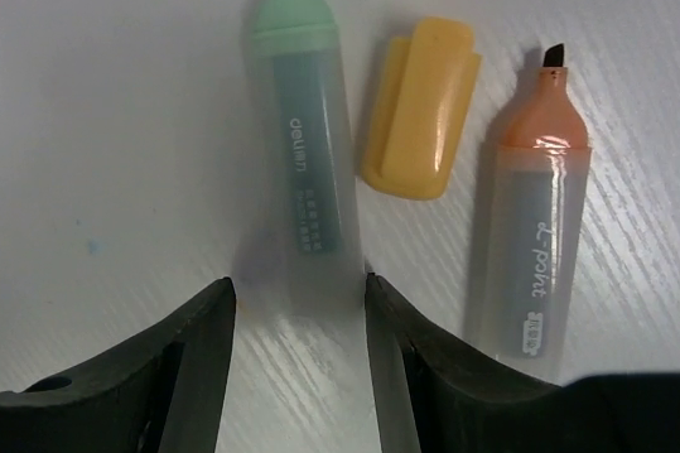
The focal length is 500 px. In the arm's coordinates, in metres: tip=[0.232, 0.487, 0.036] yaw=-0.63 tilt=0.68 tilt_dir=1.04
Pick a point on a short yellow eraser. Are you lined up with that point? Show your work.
Short yellow eraser: at (430, 67)
Spot straight below the gripper: (299, 284)
Error right in the image ≈ 0.035 m
Error up in the image ≈ 0.060 m
Image right, in the arm's axes = (cos(yaw), sin(yaw)) = (cos(-0.63), sin(-0.63)) = (0.808, -0.589)
Image up, in the arm's axes = (-sin(yaw), cos(yaw)) = (0.589, 0.808)
Move = error right × image right + error up × image up = 0.035 × (0.808, -0.589) + 0.060 × (0.589, 0.808) = (0.064, 0.028) m
Target = tip + move = (0.232, 0.487) + (0.064, 0.028) = (0.296, 0.515) m
Distance to move = √(0.064² + 0.028²) = 0.070 m
Lined up (within 0.02 m)? 0.070 ≥ 0.02, so no
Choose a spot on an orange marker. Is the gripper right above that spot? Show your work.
Orange marker: at (543, 155)
Spot straight below the gripper: (299, 284)
Error right in the image ≈ 0.064 m
Error up in the image ≈ 0.039 m
Image right, in the arm's axes = (cos(yaw), sin(yaw)) = (cos(-0.63), sin(-0.63)) = (0.808, -0.589)
Image up, in the arm's axes = (-sin(yaw), cos(yaw)) = (0.589, 0.808)
Move = error right × image right + error up × image up = 0.064 × (0.808, -0.589) + 0.039 × (0.589, 0.808) = (0.075, -0.006) m
Target = tip + move = (0.232, 0.487) + (0.075, -0.006) = (0.307, 0.481) m
Distance to move = √(0.075² + (-0.006)²) = 0.075 m
Lined up (within 0.02 m)? 0.075 ≥ 0.02, so no
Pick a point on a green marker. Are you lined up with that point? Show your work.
Green marker: at (295, 34)
Spot straight below the gripper: (299, 284)
Error right in the image ≈ 0.000 m
Error up in the image ≈ 0.071 m
Image right, in the arm's axes = (cos(yaw), sin(yaw)) = (cos(-0.63), sin(-0.63)) = (0.808, -0.589)
Image up, in the arm's axes = (-sin(yaw), cos(yaw)) = (0.589, 0.808)
Move = error right × image right + error up × image up = 0.000 × (0.808, -0.589) + 0.071 × (0.589, 0.808) = (0.042, 0.057) m
Target = tip + move = (0.232, 0.487) + (0.042, 0.057) = (0.274, 0.544) m
Distance to move = √(0.042² + 0.057²) = 0.071 m
Lined up (within 0.02 m)? 0.071 ≥ 0.02, so no
